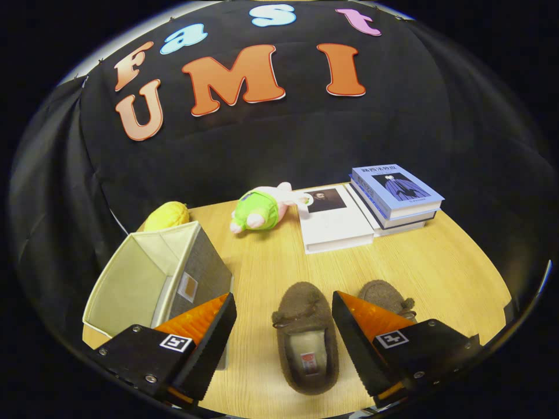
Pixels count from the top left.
How far is the spot at pixel [227, 191] from me, looking through this camera? Use a full sentence.
=> The spot at pixel [227, 191] appears at a camera distance of 81.0 cm.
How far is the spot at pixel [393, 254] from me, looking through this camera? Use a full sentence.
=> The spot at pixel [393, 254] appears at a camera distance of 35.0 cm.
How far is the yellow plush at [167, 217] from me, looking through this camera? Use a full sentence.
=> The yellow plush at [167, 217] appears at a camera distance of 52.2 cm.
How far is the white book at [333, 223] from me, looking through this camera? Use a full sentence.
=> The white book at [333, 223] appears at a camera distance of 44.2 cm.
How far is the spot at pixel [296, 222] from me, looking through this camera? Use a full sentence.
=> The spot at pixel [296, 222] appears at a camera distance of 53.1 cm.
